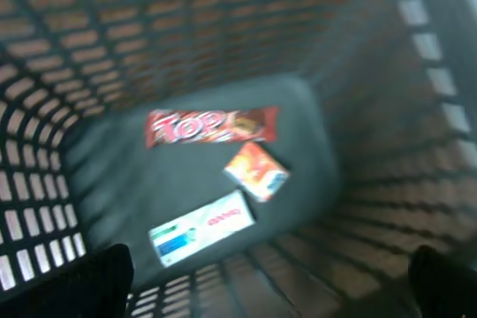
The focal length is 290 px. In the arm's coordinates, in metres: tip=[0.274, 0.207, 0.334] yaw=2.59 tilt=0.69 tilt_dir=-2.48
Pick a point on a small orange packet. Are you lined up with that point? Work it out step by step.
Small orange packet: pixel (255, 172)
Spot straight below the gripper: (204, 223)
Offset right in the image ≈ 0.064 m
Offset up in the image ≈ 0.068 m
Image right, in the arm's axes = (cos(yaw), sin(yaw)) = (cos(2.59), sin(2.59)) = (-0.852, 0.524)
Image up, in the arm's axes = (-sin(yaw), cos(yaw)) = (-0.524, -0.852)
Move = offset right × image right + offset up × image up = 0.064 × (-0.852, 0.524) + 0.068 × (-0.524, -0.852) = (-0.090, -0.024) m
New position = tip + move = (0.274, 0.207) + (-0.090, -0.024) = (0.184, 0.183) m
Length of the move = √((-0.090)² + (-0.024)²) = 0.093 m
Lined up (within 0.02 m)? 0.093 ≥ 0.02, so no
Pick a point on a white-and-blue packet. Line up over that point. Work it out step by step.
White-and-blue packet: pixel (200, 230)
Spot straight below the gripper: (204, 223)
Offset right in the image ≈ -0.005 m
Offset up in the image ≈ -0.010 m
Image right, in the arm's axes = (cos(yaw), sin(yaw)) = (cos(2.59), sin(2.59)) = (-0.852, 0.524)
Image up, in the arm's axes = (-sin(yaw), cos(yaw)) = (-0.524, -0.852)
Move = offset right × image right + offset up × image up = -0.005 × (-0.852, 0.524) + (-0.010) × (-0.524, -0.852) = (0.010, 0.006) m
New position = tip + move = (0.274, 0.207) + (0.010, 0.006) = (0.284, 0.213) m
Length of the move = √(0.010² + 0.006²) = 0.012 m
Already lined up (within 0.02 m)? 0.012 < 0.02, so yes
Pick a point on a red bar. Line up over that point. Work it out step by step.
Red bar: pixel (212, 126)
Spot straight below the gripper: (204, 223)
Offset right in the image ≈ 0.004 m
Offset up in the image ≈ 0.131 m
Image right, in the arm's axes = (cos(yaw), sin(yaw)) = (cos(2.59), sin(2.59)) = (-0.852, 0.524)
Image up, in the arm's axes = (-sin(yaw), cos(yaw)) = (-0.524, -0.852)
Move = offset right × image right + offset up × image up = 0.004 × (-0.852, 0.524) + 0.131 × (-0.524, -0.852) = (-0.072, -0.110) m
New position = tip + move = (0.274, 0.207) + (-0.072, -0.110) = (0.202, 0.097) m
Length of the move = √((-0.072)² + (-0.110)²) = 0.131 m
Already lined up (within 0.02 m)? 0.131 ≥ 0.02, so no
